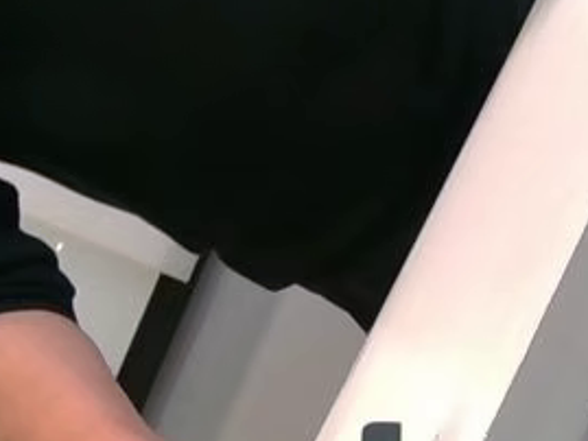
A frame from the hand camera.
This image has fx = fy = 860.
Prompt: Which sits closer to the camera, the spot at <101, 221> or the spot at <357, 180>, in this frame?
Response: The spot at <357, 180>.

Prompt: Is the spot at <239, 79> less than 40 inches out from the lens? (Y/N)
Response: Y.

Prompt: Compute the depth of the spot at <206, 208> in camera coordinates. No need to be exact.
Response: 27 inches.

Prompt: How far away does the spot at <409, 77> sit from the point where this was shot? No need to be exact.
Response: 26 inches.

